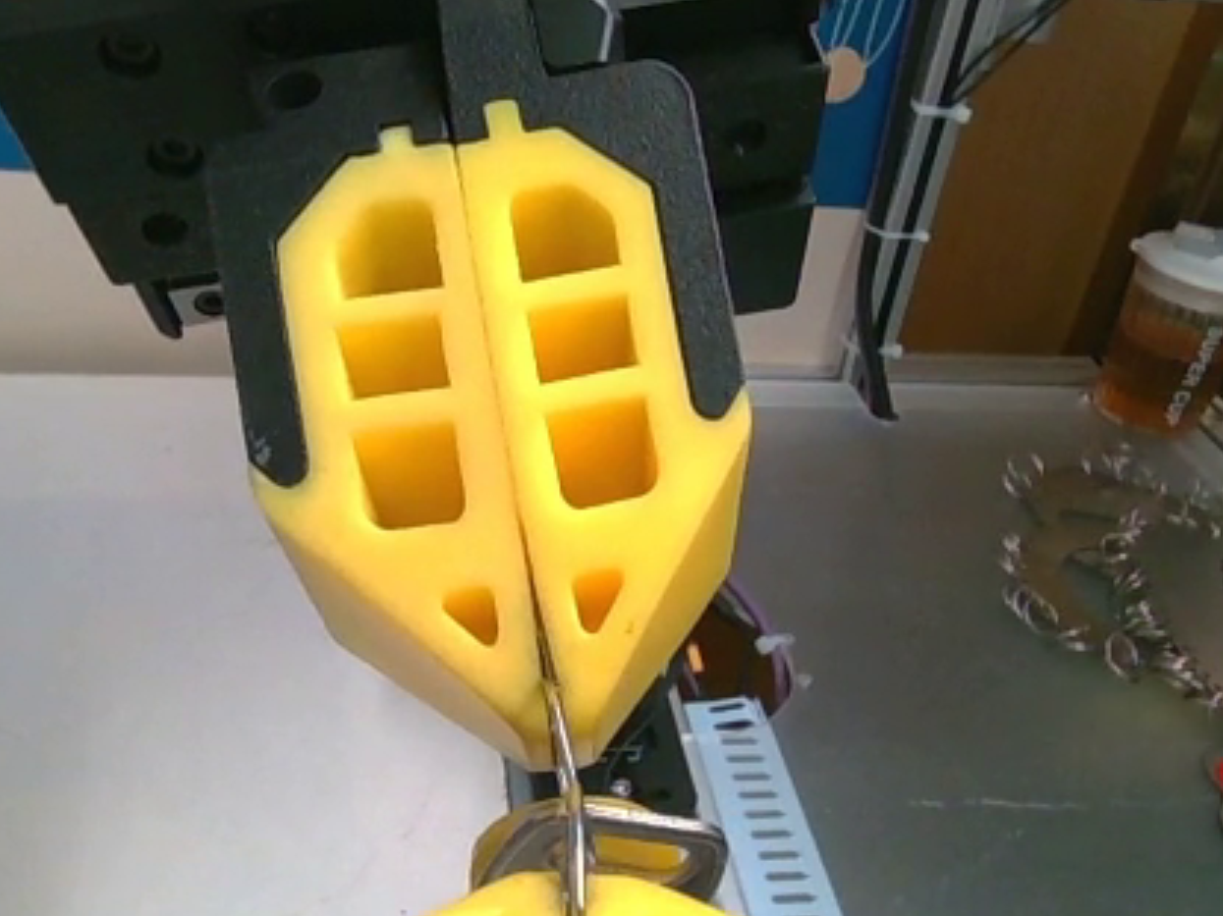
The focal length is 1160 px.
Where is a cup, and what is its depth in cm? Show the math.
Position in the image: (1180, 334)
Endpoints: (1161, 431), (1215, 232)
Span in the image = √((1215 − 1161)² + (431 − 232)²) = 206 px
Actual span ≈ 14.1 cm
Depth = focal length × actual span ÷ span in the image = 1160 × 14.1 ÷ 206 = 79.4 cm
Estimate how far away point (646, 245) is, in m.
0.117
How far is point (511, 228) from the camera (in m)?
0.119
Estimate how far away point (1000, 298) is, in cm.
103.8
